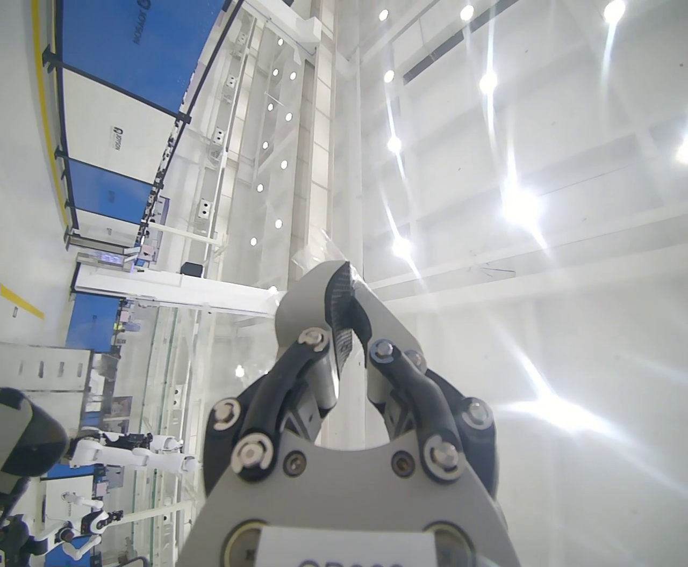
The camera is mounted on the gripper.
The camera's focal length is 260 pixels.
[INFO] the spot at pixel [546, 342] depth value: 4.91 m
[INFO] distance camera to the spot at pixel [545, 537]: 4.43 m
[INFO] the spot at pixel [406, 210] camera depth: 7.16 m
[INFO] the spot at pixel [124, 139] distance from lens: 2.48 m
[INFO] camera-to-spot at pixel [618, 114] distance: 4.28 m
[INFO] depth reading for the spot at pixel [79, 204]: 3.36 m
[INFO] the spot at pixel [96, 72] depth estimate: 1.83 m
[INFO] the spot at pixel [124, 139] to the spot at pixel [618, 114] dist: 7.82 m
